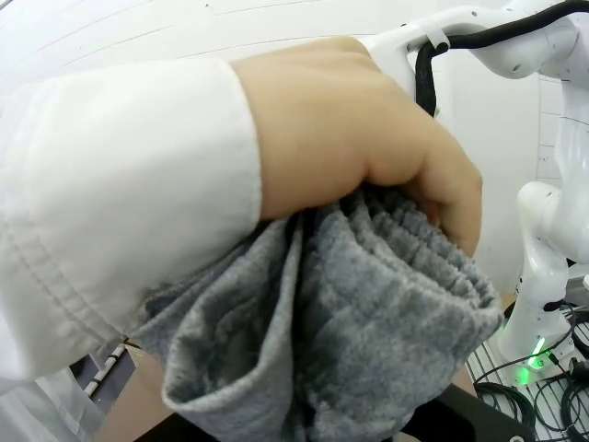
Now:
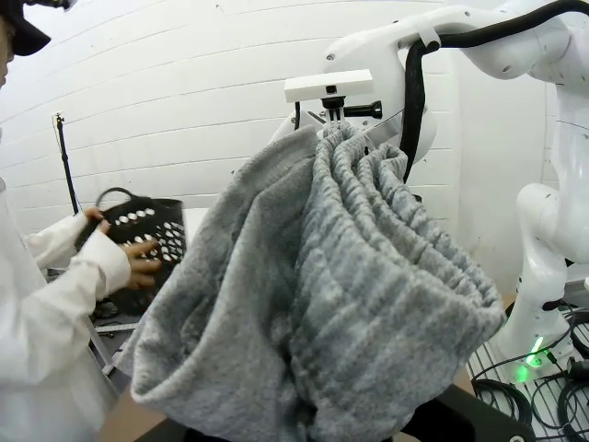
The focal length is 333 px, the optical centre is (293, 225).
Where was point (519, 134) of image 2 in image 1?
[513, 132]
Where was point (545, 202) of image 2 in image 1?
[546, 200]
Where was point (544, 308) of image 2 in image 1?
[545, 308]
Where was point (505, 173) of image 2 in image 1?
[500, 171]
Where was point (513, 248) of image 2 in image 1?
[508, 246]
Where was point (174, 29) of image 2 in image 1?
[163, 28]
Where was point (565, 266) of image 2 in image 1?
[567, 266]
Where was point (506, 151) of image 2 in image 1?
[500, 149]
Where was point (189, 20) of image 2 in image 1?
[178, 20]
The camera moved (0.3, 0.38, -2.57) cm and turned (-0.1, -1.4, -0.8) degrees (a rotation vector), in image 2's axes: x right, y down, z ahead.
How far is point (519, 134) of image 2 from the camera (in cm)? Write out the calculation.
Same point in image 1: (513, 132)
Lens distortion: too large to triangulate
Depth by eye ≈ 140.4 cm
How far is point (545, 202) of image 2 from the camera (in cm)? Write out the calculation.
Same point in image 1: (546, 200)
Lens distortion: too large to triangulate
Depth by eye ≈ 51.8 cm
